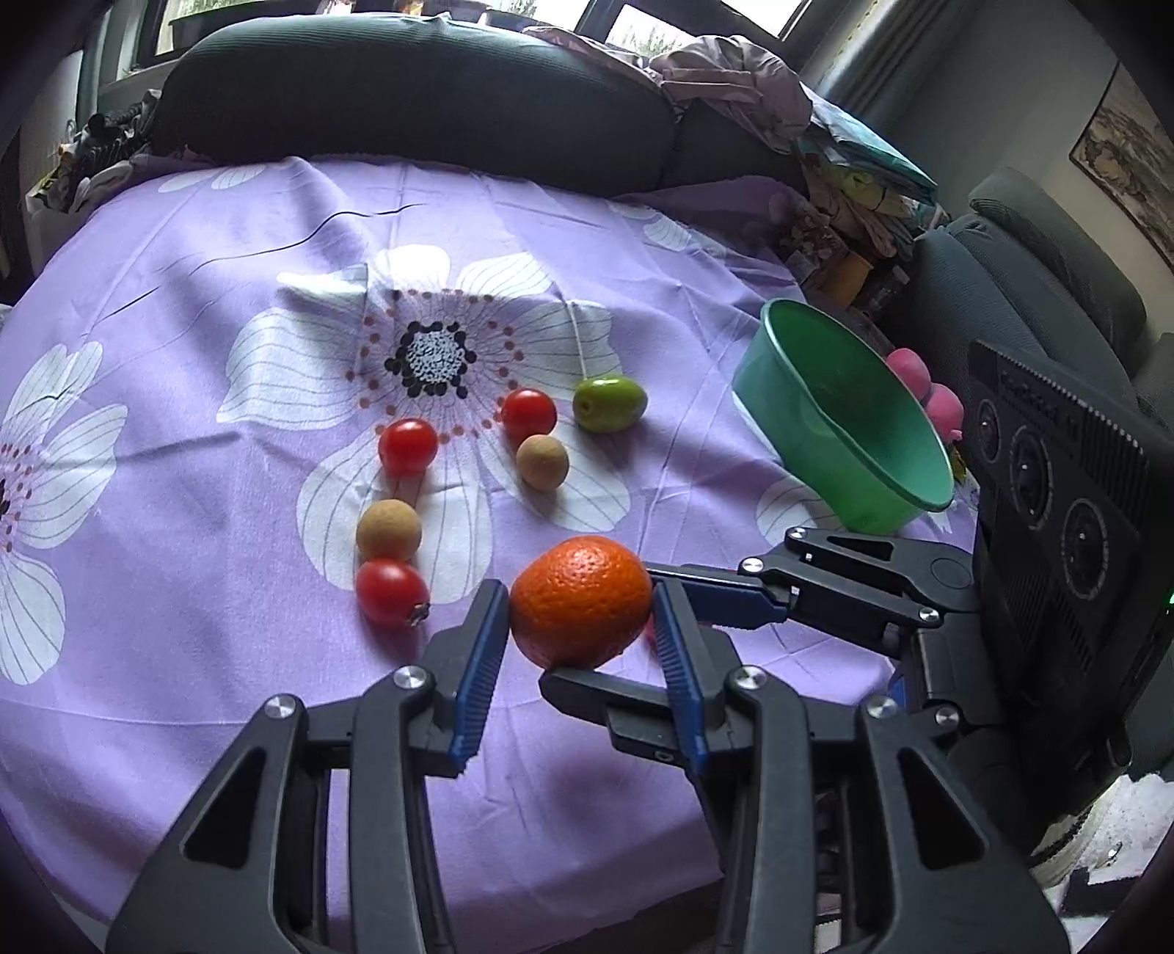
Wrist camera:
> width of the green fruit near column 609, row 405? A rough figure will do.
About 4 centimeters.
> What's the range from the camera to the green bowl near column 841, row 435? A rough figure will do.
About 22 centimeters.
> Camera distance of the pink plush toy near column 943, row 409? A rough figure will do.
About 53 centimeters.
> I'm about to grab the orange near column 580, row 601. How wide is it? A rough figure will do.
About 4 centimeters.
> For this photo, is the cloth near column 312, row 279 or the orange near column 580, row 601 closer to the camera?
The orange.
